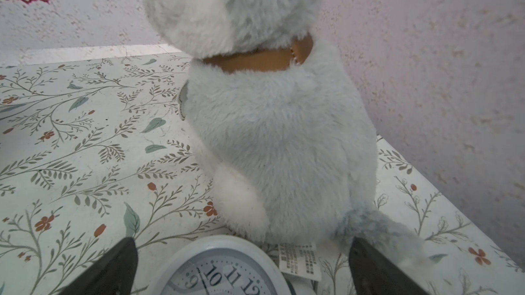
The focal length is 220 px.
**Question:** If the robot collected items in top-down order as shown in the photo, which of the grey plush or the white alarm clock would be collected earlier?
**Answer:** The grey plush

**Question:** Would a line sliding down from the top of the photo reach the grey plush before the white alarm clock?
**Answer:** Yes

